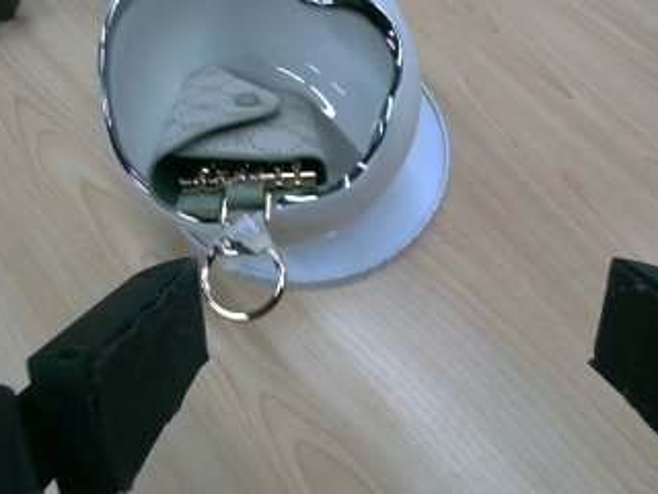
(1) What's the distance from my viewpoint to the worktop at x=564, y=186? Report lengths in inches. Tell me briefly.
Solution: 10.5 in or so.
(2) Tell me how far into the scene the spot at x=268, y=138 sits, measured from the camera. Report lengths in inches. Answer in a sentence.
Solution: The camera is 6.6 in from the spot at x=268, y=138.
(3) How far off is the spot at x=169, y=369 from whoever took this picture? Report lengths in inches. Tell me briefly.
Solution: Close to 3.2 in.
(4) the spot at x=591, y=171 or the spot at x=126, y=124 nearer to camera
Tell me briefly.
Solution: Going with the spot at x=126, y=124.
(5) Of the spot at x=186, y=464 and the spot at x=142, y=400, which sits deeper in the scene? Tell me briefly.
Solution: The spot at x=186, y=464.
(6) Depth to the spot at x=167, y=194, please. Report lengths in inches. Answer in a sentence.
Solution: The spot at x=167, y=194 sits about 6.4 in away.
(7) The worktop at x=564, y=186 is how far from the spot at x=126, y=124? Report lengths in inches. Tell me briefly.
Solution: Looks like 9.6 in.
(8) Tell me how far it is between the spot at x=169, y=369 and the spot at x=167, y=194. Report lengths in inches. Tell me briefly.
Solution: Straight line: 3.7 in.
